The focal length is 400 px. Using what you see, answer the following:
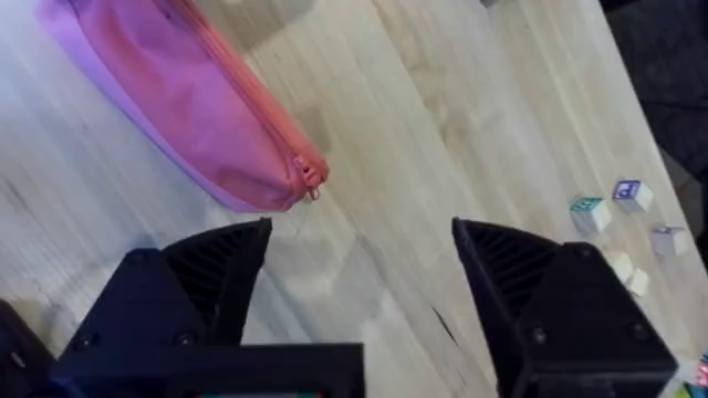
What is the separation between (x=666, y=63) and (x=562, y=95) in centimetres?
213.2

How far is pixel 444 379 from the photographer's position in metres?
0.427

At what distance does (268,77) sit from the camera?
357mm

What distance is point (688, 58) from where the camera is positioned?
7.055ft

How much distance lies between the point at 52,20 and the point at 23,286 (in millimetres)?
187

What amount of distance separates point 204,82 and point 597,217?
0.452 meters

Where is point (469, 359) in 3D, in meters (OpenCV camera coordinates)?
(0.120, 0.182, 0.441)

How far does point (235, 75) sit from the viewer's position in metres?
0.268

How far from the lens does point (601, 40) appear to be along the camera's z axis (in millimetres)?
531

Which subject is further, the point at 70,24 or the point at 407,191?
the point at 407,191

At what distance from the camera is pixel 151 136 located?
0.297 meters

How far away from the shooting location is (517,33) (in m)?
0.473

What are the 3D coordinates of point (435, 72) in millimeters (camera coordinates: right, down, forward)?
(80, -128, 427)

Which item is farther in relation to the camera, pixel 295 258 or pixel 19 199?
pixel 295 258

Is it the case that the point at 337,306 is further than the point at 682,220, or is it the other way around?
the point at 682,220

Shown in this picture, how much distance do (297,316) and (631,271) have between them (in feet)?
1.370

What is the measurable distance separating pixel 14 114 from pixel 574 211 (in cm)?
55.5

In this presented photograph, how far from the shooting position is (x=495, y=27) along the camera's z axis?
46.0 centimetres

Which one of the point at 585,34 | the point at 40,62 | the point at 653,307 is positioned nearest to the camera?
the point at 40,62

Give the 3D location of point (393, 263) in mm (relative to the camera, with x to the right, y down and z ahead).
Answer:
(34, 70, 404)

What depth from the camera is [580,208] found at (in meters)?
0.495

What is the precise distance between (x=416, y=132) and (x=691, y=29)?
8.470ft

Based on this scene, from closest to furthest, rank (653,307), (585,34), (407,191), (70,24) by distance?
1. (70,24)
2. (407,191)
3. (585,34)
4. (653,307)
